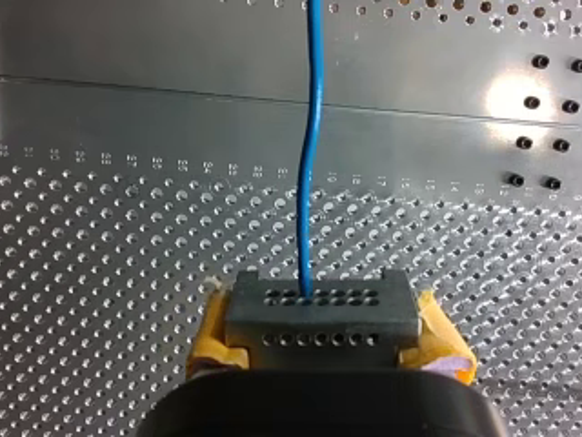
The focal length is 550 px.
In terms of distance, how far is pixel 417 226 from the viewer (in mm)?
449

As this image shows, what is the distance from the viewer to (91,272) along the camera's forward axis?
1.542 ft

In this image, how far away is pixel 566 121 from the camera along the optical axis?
1.380 feet

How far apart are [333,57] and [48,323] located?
330mm

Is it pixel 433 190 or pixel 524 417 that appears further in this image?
pixel 524 417

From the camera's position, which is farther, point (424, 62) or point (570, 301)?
point (570, 301)

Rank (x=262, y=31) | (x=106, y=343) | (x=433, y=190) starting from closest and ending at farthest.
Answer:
(x=262, y=31), (x=433, y=190), (x=106, y=343)

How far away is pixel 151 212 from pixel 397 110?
213 millimetres

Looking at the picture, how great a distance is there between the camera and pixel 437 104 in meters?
0.421

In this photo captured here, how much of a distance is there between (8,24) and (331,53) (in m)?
0.239

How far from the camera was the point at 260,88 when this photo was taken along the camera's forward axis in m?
0.422

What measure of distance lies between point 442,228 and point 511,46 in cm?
14.7

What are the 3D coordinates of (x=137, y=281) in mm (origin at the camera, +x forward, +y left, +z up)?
(472, 131, -54)

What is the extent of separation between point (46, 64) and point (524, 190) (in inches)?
15.09

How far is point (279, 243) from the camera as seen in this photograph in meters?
0.457

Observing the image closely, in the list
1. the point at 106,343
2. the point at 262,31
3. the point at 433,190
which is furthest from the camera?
the point at 106,343

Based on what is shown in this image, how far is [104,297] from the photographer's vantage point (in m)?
0.476

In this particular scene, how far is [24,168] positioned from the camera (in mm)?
446

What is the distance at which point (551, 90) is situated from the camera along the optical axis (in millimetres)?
415

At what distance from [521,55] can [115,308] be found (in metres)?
0.387

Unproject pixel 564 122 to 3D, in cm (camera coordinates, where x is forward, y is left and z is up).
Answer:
(42.1, -21.2, 7.4)

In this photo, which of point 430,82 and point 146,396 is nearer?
point 430,82

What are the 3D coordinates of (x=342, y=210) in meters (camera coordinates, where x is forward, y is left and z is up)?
(0.447, -0.043, 0.007)
